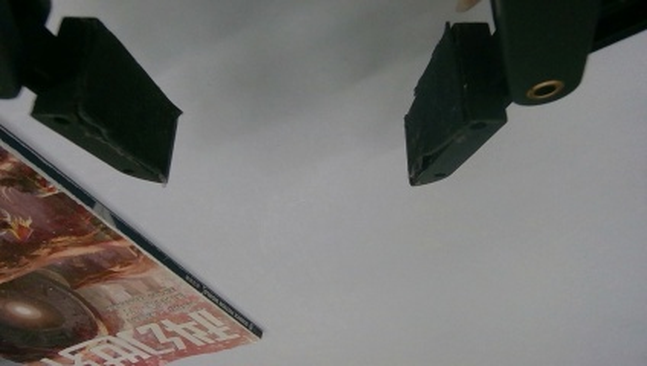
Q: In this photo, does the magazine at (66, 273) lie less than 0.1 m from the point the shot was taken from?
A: No
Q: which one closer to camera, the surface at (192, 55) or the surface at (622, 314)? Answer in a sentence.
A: Measured from the camera, the closer of the surface at (192, 55) and the surface at (622, 314) is the surface at (192, 55).
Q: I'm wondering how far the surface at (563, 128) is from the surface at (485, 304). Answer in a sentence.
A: The distance from the surface at (485, 304) to the surface at (563, 128) is 0.130 m.
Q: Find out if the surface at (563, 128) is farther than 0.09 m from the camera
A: Yes
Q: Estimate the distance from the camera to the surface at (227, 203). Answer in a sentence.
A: Seen from the camera, the surface at (227, 203) lies at a depth of 0.159 m.
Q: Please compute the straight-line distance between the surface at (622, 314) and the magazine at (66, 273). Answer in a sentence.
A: distance from the surface at (622, 314) to the magazine at (66, 273) is roughly 0.345 m
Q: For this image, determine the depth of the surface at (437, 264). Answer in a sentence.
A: The distance from the camera to the surface at (437, 264) is 0.185 m.
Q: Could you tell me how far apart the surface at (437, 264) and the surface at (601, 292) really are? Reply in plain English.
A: Straight-line distance, the surface at (437, 264) to the surface at (601, 292): 0.108 m.
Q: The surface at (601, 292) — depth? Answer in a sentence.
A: The surface at (601, 292) lies at roughly 0.199 m from the camera.
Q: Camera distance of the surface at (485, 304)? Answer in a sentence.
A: The image puts the surface at (485, 304) at a depth of 0.211 m.
